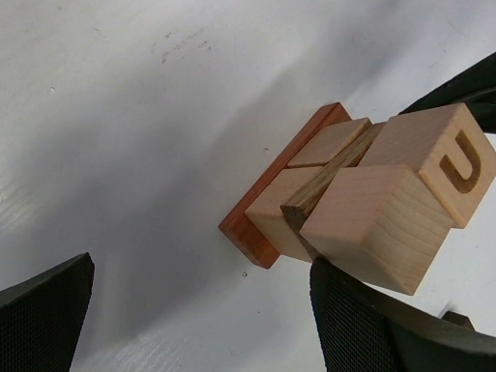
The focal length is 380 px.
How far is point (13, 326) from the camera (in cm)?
9.2
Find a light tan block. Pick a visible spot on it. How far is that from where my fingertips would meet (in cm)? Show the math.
Where the fingertips would meet: pixel (199, 262), depth ≈ 14.9 cm
Light tan block: pixel (377, 222), depth ≈ 10.9 cm
Forward = object depth - fingertip depth = 10.9 - 14.9 = -4.0 cm
Right of the fingertips ≈ 5.3 cm
Down from the fingertips ≈ -1.6 cm
Distance = sqrt(forward^2 + right^2 + down^2) = sqrt((-4.0)^2 + 5.3^2 + (-1.6)^2) = 6.8 cm
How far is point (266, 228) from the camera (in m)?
0.168
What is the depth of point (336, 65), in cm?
20.7
